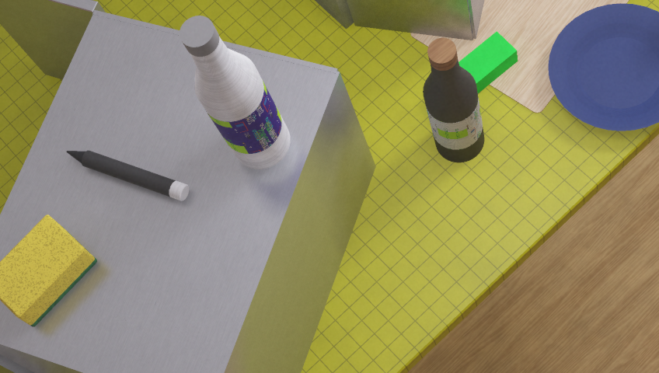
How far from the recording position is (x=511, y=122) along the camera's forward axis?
4.675ft

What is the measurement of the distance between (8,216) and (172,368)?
0.250 meters

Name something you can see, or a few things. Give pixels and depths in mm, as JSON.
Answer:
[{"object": "sponge", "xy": [42, 270], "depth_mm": 1140}]

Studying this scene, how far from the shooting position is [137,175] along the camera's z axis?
118.3 centimetres

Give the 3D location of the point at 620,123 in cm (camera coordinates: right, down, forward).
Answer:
(34.2, -7.4, 137.8)

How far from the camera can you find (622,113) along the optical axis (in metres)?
1.392

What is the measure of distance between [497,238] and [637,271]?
0.881 meters

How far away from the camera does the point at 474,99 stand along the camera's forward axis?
1.295 metres

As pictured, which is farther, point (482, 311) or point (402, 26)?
point (482, 311)

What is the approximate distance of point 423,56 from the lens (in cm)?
148.0

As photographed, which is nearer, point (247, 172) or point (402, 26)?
point (247, 172)

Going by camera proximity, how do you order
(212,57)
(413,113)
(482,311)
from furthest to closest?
(482,311) > (413,113) > (212,57)

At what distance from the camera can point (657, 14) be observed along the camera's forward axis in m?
1.417

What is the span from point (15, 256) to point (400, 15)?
576 mm

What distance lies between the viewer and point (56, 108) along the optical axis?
125.1cm

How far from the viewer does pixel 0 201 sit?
1515 mm

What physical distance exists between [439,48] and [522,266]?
3.489ft

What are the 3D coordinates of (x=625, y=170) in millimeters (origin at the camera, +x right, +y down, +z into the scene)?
(568, -31, 2243)
